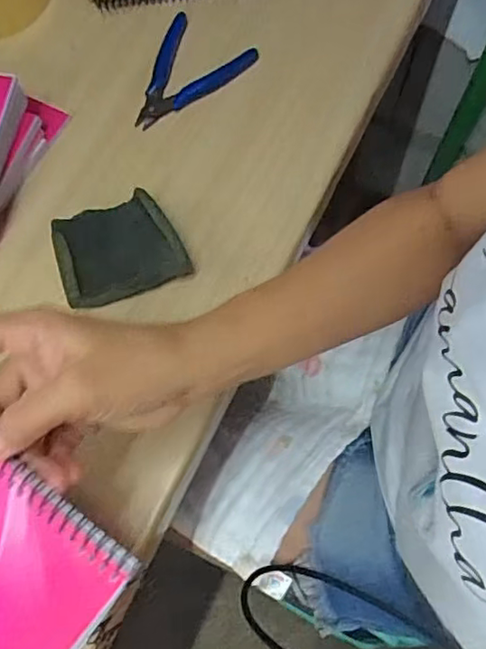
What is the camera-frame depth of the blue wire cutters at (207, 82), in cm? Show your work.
Edges: (187, 21), (135, 126)
Real span parallel to the image plane ≈ 10.2 cm
Span in the image = √((187 − 135)² + (126 − 21)²) = 117 px
Focal length ≈ 590 px
Distance from the camera = focal length × real span ÷ span in the image = 590 × 10.2 ÷ 117 = 51.4 cm
